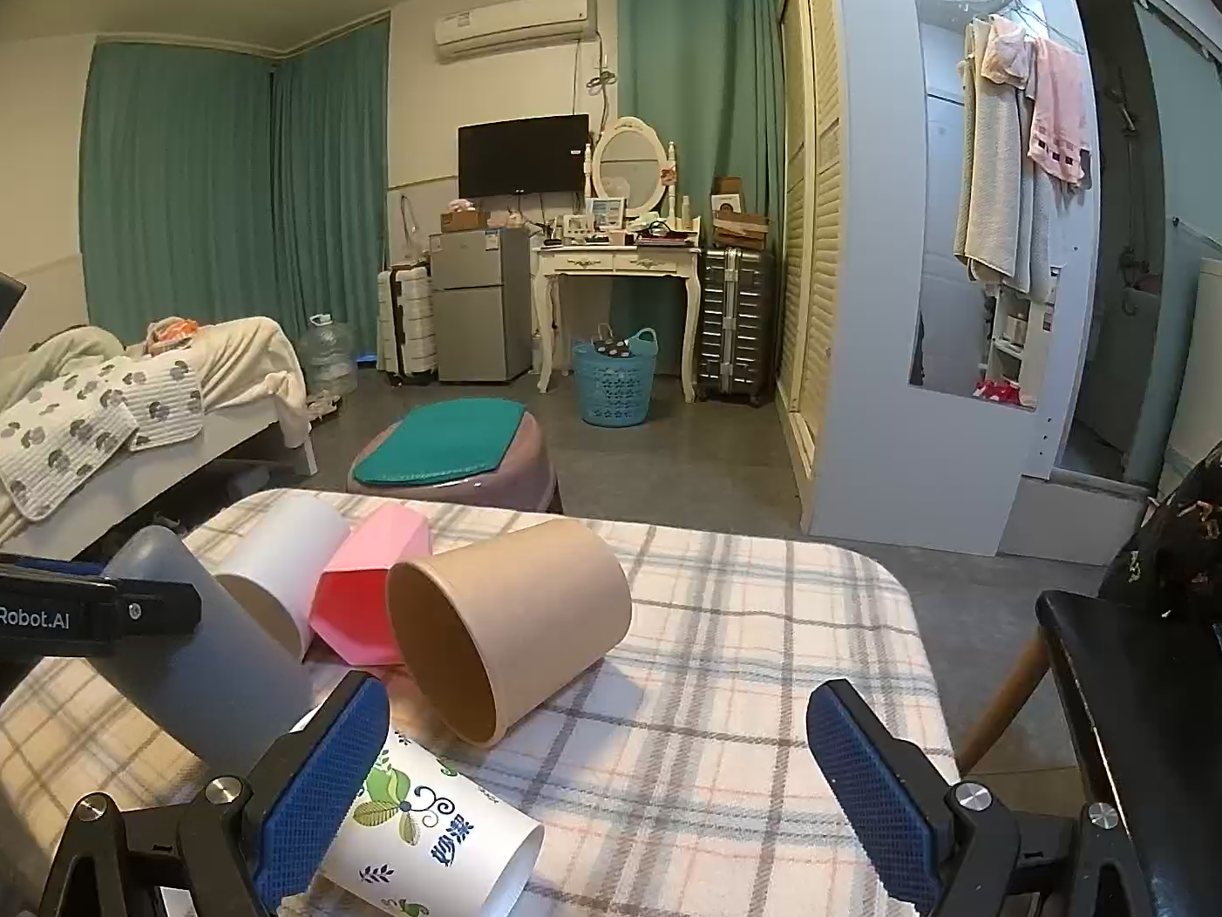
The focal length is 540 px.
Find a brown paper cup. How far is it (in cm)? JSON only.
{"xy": [501, 620], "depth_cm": 19.8}
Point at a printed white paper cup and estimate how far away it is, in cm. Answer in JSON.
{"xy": [433, 848], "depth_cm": 13.1}
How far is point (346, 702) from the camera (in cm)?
9.1
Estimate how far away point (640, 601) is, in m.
0.323
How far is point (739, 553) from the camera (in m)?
0.365
